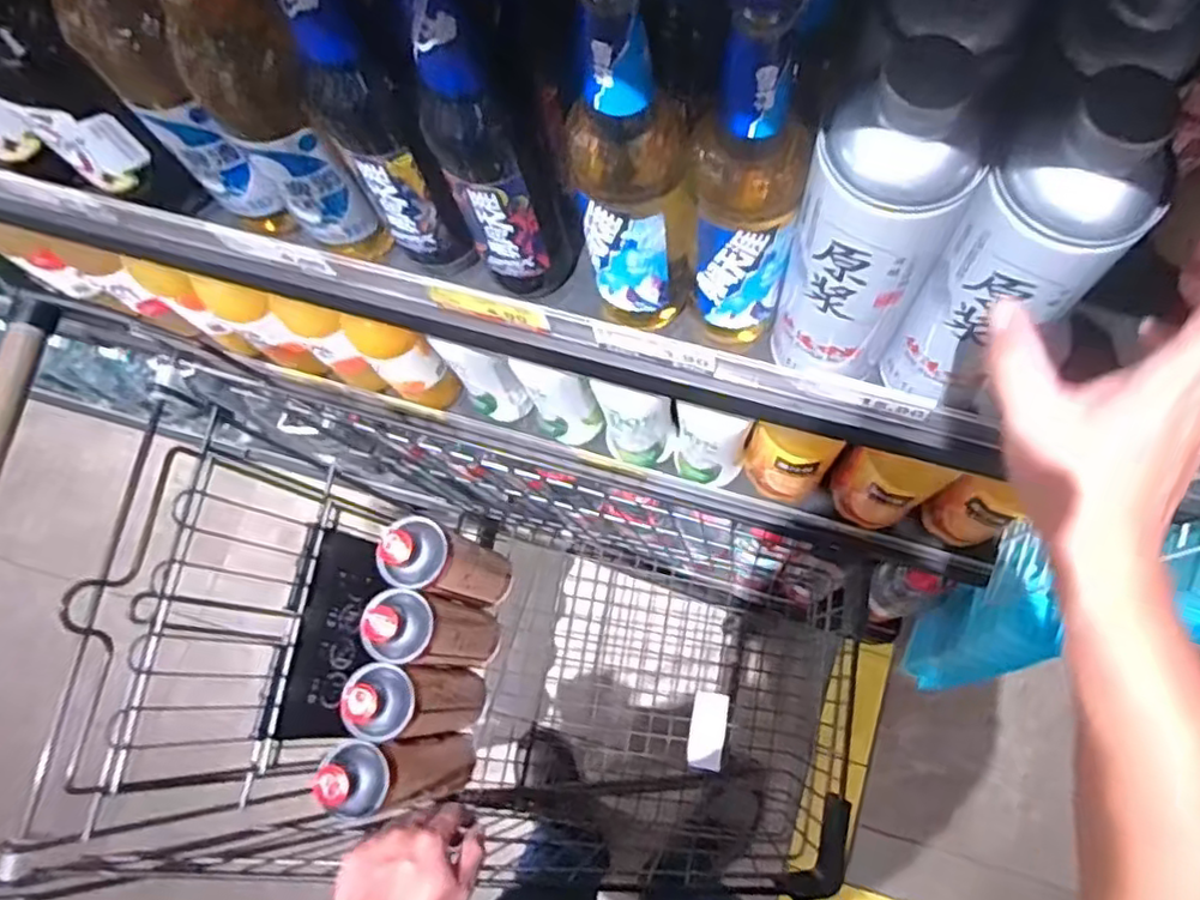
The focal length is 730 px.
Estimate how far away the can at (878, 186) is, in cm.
41.9
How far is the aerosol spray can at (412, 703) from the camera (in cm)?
84.7
